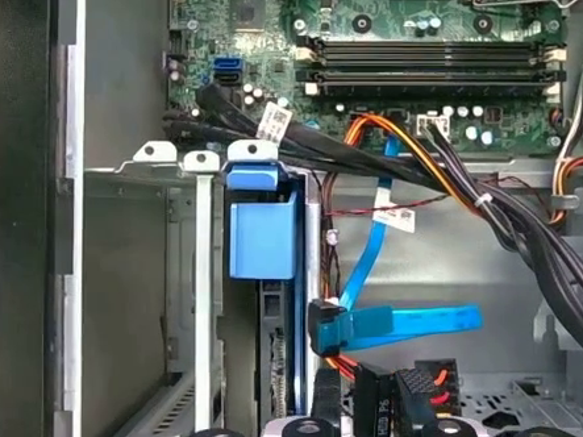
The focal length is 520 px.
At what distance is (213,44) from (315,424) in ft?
0.853

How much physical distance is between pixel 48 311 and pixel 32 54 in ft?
0.270

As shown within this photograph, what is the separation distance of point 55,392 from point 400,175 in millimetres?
177

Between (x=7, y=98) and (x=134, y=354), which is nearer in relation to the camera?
(x=7, y=98)

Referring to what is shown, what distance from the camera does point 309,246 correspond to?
192mm

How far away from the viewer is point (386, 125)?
276mm

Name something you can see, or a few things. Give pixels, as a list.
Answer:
- small cable tag (275, 120)

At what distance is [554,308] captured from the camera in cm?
21.3

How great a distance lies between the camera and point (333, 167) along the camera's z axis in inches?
10.38

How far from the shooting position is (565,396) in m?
0.310

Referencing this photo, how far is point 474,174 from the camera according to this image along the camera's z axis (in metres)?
0.317

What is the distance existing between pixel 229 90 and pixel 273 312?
0.146 metres

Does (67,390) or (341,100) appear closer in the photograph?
(67,390)

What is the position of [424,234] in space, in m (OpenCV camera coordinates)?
(0.086, 0.011, 0.333)

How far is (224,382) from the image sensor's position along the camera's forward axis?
0.190 m

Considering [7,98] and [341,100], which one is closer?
[7,98]

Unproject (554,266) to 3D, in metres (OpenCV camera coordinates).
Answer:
(0.116, 0.021, 0.222)

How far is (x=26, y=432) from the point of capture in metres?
0.174
